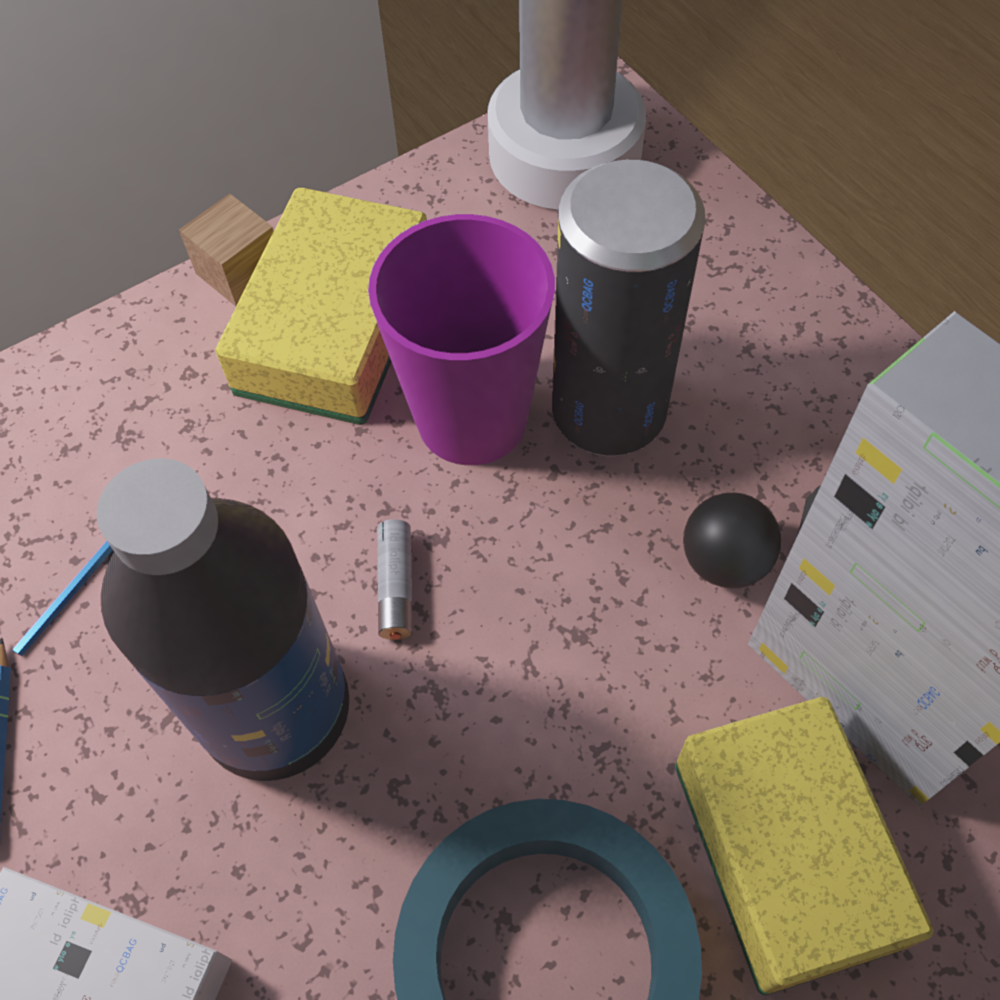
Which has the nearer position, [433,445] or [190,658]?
[190,658]

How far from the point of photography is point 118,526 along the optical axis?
0.303 meters

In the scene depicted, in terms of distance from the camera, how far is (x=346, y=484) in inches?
19.81

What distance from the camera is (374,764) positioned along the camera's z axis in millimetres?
441

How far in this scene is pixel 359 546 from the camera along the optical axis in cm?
48.8

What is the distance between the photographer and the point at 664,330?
42.9 cm

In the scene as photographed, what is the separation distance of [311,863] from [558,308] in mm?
234

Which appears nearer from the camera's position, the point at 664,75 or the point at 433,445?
the point at 433,445

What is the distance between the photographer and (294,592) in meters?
0.348

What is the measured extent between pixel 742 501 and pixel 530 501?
0.314 ft

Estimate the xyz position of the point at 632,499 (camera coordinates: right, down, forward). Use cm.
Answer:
(5.9, 0.0, 49.6)

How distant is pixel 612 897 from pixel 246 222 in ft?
1.139

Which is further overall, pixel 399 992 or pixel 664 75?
pixel 664 75

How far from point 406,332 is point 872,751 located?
9.99 inches

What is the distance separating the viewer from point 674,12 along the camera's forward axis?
189.3 centimetres

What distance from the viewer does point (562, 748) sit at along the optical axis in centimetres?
44.2

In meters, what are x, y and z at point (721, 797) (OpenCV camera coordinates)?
(0.078, 0.105, 0.396)
